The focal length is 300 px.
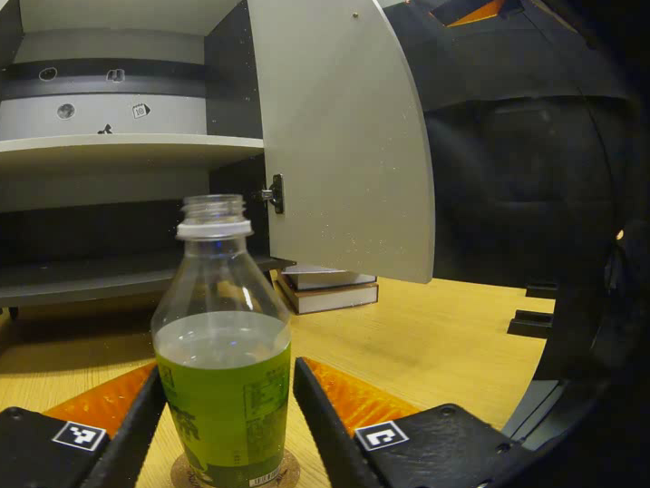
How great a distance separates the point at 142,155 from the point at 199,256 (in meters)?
0.334

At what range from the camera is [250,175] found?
0.454 m

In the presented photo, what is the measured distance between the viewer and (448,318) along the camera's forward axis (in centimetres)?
46.8

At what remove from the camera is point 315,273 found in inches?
20.28

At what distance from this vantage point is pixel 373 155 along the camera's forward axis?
28.6 centimetres

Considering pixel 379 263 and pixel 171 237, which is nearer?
pixel 379 263

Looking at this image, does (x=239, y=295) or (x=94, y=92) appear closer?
(x=239, y=295)

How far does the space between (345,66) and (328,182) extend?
16.2cm

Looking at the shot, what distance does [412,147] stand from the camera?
0.253m

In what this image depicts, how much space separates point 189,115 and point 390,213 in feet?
1.867

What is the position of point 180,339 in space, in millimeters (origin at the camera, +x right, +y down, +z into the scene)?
(-51, 41, 92)

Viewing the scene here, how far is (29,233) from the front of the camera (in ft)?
1.071

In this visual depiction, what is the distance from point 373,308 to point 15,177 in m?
0.708

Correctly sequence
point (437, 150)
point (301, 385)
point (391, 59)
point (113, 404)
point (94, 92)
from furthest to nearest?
point (437, 150), point (94, 92), point (391, 59), point (301, 385), point (113, 404)

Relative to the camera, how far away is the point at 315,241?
36.5 cm

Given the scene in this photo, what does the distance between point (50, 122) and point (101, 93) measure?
5.45 inches

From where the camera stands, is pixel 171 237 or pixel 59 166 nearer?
pixel 59 166

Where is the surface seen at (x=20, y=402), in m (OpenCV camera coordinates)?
(-0.300, 0.213, 0.130)

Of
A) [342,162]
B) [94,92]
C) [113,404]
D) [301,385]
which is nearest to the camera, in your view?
[113,404]

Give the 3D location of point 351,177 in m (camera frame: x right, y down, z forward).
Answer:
(0.032, -0.081, 0.312)

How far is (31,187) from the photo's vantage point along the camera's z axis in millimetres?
319

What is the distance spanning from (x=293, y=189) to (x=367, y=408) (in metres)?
0.331

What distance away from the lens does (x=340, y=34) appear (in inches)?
10.60
